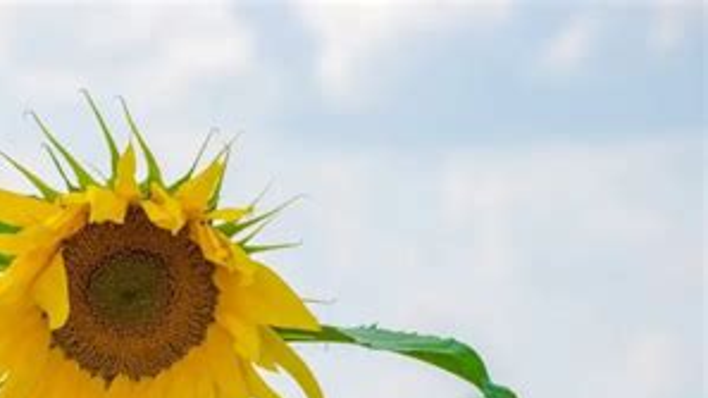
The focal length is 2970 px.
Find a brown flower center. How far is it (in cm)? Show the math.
Location: (134, 299)
Endpoints: (103, 377), (160, 229)
Apparent size = sqrt((160 - 103)**2 + (377 - 229)**2) = 159 px
True size ~ 9.5 cm
Distance = focal length * true size / apparent size = 2970 * 9.5 / 159 = 177.5 cm
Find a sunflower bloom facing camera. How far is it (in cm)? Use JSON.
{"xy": [118, 330], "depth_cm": 180.6}
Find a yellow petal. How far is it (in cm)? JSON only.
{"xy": [3, 203], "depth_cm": 164.2}
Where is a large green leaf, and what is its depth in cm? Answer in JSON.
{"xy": [413, 349], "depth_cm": 161.6}
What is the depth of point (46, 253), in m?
1.672
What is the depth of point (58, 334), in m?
1.781
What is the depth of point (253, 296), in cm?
168.4
